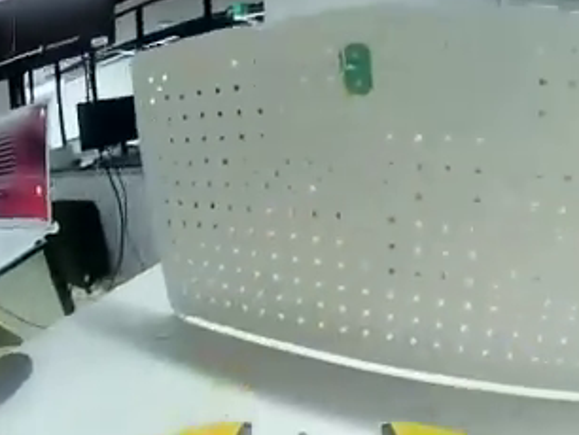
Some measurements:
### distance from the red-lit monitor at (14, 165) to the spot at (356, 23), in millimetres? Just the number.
721

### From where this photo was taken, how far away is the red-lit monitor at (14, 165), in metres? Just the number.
0.676

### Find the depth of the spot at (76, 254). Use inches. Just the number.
98.1

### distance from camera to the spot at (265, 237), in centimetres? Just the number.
43.1

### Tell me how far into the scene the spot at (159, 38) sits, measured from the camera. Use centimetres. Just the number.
426.8

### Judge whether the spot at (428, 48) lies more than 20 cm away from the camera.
yep

